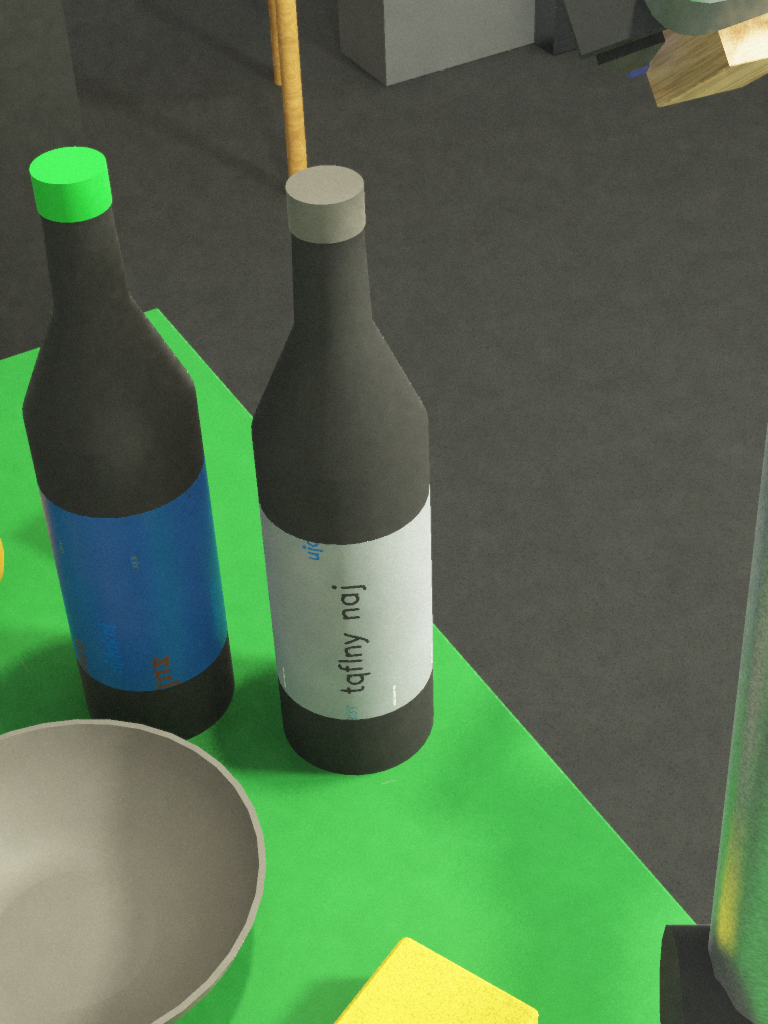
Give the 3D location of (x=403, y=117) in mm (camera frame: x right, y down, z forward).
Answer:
(31, -628, 2601)

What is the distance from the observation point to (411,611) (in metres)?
0.738

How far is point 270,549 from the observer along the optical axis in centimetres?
72.2

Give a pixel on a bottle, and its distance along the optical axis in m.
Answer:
[122, 475], 0.698 m

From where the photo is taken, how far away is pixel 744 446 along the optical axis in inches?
76.45

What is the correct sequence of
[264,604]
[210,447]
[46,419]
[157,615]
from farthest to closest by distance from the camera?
[210,447] > [264,604] > [157,615] > [46,419]

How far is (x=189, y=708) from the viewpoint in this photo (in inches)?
31.53

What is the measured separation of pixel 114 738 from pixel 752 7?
433 millimetres

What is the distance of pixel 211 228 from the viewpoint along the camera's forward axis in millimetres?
2361

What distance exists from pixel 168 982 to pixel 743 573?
1188mm

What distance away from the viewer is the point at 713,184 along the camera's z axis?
94.87 inches

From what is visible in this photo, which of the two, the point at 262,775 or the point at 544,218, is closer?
the point at 262,775

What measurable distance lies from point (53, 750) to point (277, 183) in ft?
5.896

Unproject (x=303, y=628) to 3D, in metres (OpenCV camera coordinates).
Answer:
(-0.036, 0.052, 0.735)

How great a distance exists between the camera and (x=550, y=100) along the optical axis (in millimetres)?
2628

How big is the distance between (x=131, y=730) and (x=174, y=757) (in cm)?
2.4

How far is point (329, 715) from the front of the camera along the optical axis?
76.7cm

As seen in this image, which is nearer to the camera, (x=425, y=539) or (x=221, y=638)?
(x=425, y=539)
